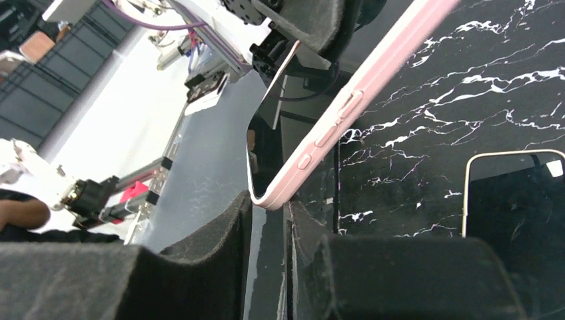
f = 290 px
| the pink phone case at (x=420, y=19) from gripper fingertips | 10.1 cm |
